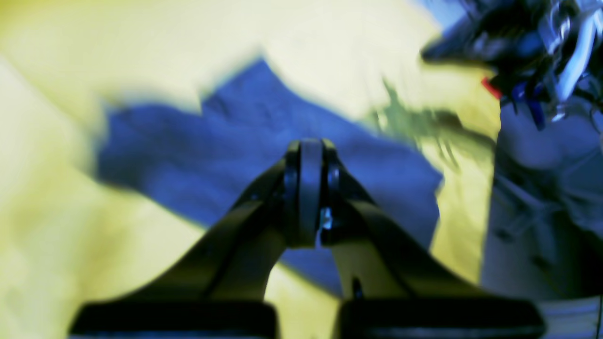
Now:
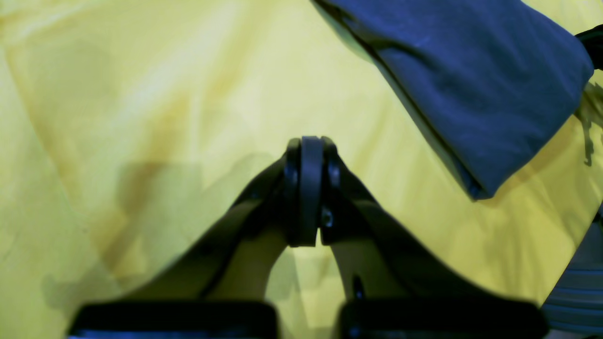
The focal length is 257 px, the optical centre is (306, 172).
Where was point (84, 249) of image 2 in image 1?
out of view
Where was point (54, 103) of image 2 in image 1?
out of view
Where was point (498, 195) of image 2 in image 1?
hidden
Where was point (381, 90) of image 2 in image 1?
[283, 277]
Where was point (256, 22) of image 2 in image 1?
[122, 277]
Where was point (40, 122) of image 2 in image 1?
out of view
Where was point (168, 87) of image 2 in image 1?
out of view
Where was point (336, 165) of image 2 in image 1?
on the gripper
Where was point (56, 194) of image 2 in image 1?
out of view
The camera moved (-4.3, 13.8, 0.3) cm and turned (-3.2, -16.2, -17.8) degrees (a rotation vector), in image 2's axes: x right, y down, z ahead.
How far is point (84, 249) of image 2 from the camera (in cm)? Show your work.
In image 1: out of view, so can't triangulate
Depth ≈ 14.0 cm
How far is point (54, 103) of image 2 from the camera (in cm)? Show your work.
In image 1: out of view, so can't triangulate
Depth ≈ 15.0 cm
